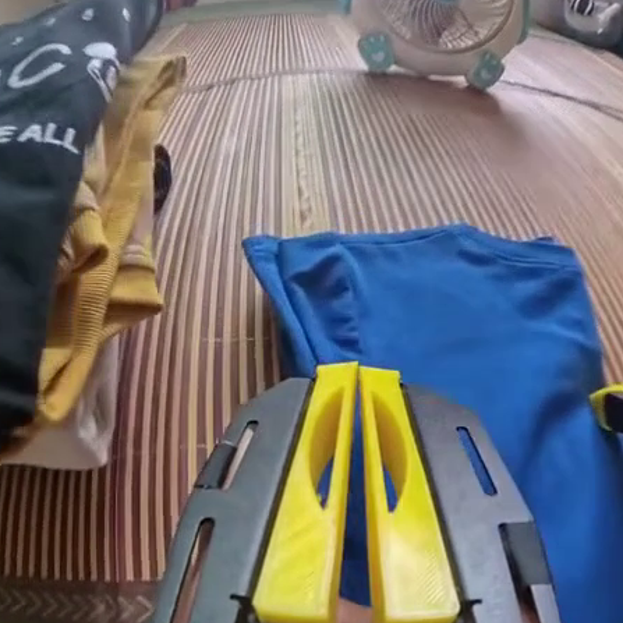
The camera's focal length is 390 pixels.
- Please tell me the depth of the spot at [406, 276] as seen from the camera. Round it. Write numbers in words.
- Twenty-nine centimetres.
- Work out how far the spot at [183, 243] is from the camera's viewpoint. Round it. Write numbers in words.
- Thirty-four centimetres.
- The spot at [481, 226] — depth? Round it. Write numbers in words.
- Thirty-five centimetres.
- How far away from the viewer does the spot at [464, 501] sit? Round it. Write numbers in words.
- Seven centimetres.
